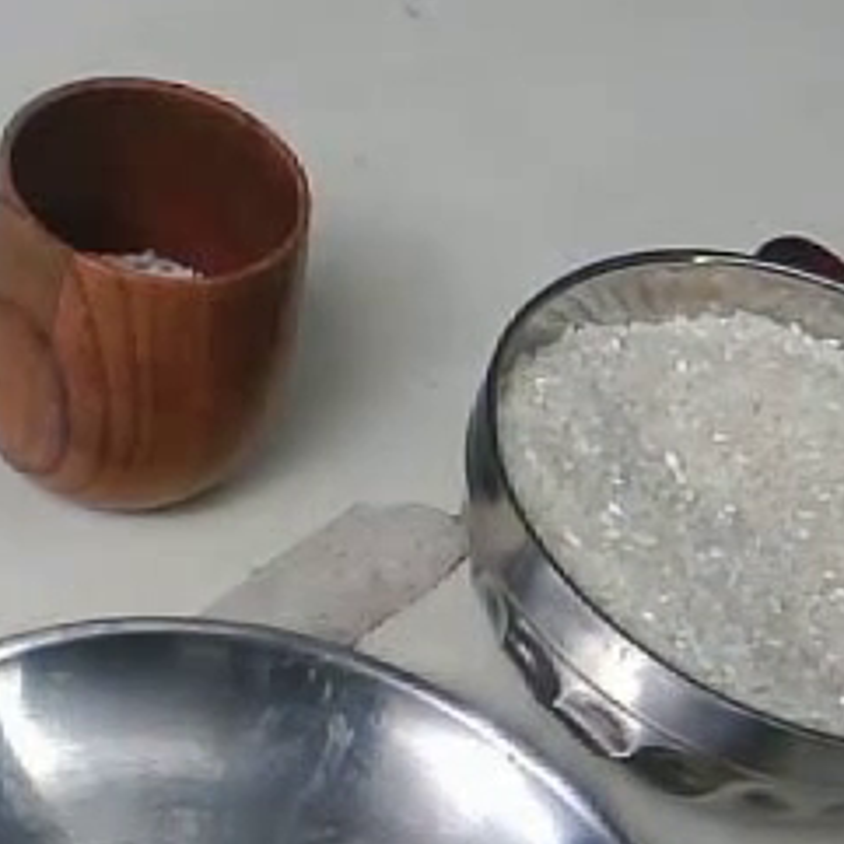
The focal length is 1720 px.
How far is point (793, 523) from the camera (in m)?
0.38
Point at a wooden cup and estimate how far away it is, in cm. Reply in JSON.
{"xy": [120, 383], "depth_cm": 35.4}
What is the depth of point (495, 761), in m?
0.36
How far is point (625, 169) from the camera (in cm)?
53.1
